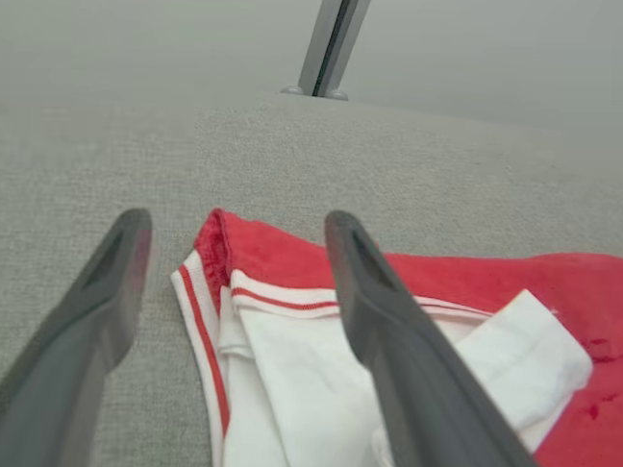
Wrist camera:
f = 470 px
Please identify which of the spot at (461, 94) and the spot at (428, 20) is nearest the camera. The spot at (428, 20)
Find the depth of the spot at (535, 29). 0.759 m
Am I right that the spot at (600, 452) is closer to the camera than the spot at (189, 51), or not? Yes
distance from the spot at (286, 20) to the spot at (428, 20)? 0.221 m
